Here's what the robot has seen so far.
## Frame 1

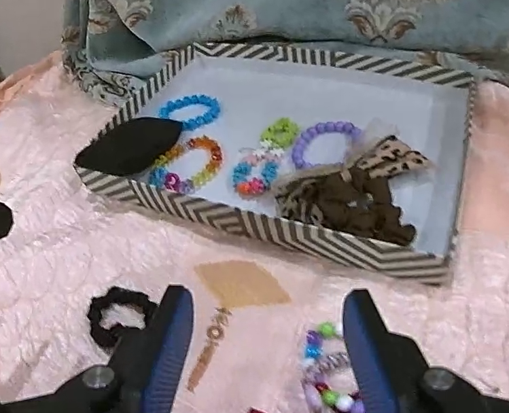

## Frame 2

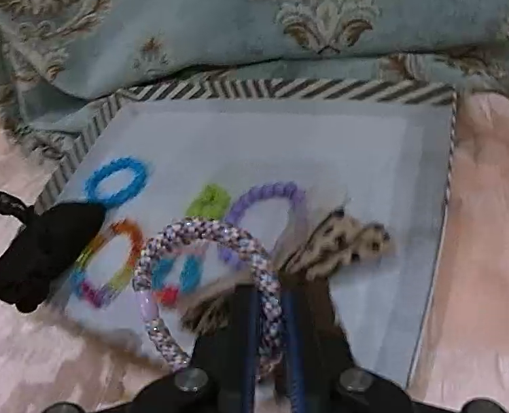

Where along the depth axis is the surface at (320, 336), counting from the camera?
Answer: 3.8 in
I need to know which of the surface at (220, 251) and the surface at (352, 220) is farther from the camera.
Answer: The surface at (220, 251)
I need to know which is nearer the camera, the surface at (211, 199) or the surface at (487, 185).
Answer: The surface at (487, 185)
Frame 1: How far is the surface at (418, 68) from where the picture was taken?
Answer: 14.8 in
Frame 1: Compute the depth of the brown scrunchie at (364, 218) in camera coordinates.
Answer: 10.8 in
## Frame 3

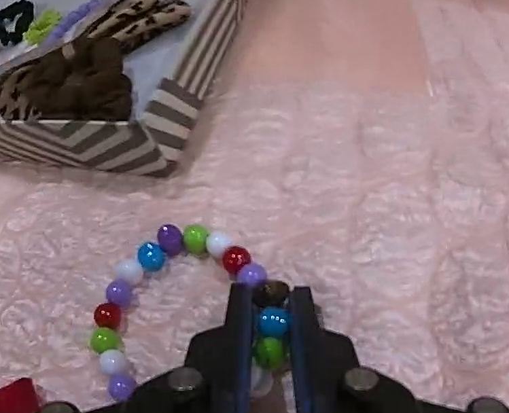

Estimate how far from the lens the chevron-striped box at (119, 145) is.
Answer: 6.1 in
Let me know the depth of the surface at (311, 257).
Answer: 5.3 in
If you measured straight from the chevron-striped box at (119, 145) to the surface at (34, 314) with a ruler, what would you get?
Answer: 2.9 in
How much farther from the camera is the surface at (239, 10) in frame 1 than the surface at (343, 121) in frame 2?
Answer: 5.2 in
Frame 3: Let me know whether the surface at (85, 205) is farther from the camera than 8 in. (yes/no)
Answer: No
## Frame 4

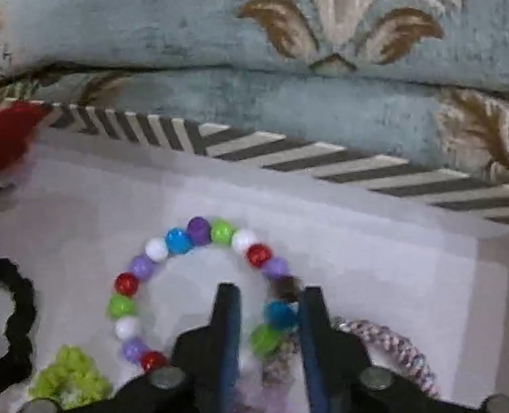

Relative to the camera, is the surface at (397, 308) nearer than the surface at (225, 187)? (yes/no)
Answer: Yes
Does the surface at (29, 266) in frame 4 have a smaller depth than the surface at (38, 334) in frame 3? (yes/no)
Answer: No
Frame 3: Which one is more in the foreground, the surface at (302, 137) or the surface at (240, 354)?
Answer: The surface at (240, 354)
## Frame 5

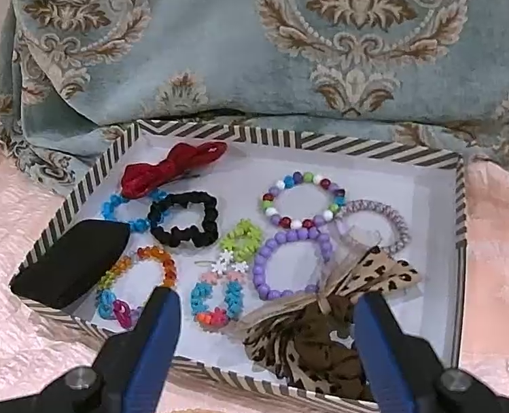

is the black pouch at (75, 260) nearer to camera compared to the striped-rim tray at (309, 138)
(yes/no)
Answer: Yes
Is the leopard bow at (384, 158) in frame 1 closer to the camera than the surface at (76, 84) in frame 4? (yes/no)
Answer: No
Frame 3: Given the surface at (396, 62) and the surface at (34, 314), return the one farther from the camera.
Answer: The surface at (396, 62)
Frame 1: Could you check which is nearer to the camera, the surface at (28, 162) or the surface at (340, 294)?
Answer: The surface at (340, 294)
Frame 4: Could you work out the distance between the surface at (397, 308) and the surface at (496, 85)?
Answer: 3.5 in
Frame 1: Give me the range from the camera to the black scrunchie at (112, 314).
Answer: 10.9 in
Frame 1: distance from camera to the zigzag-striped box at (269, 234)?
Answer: 11.5 in
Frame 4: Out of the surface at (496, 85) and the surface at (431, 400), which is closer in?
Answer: The surface at (431, 400)
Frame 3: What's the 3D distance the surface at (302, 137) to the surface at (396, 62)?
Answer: 2.5 in
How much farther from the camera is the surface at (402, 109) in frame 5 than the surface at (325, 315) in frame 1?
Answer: 4.3 in
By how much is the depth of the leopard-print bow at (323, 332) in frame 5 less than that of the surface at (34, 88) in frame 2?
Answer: 8.7 in
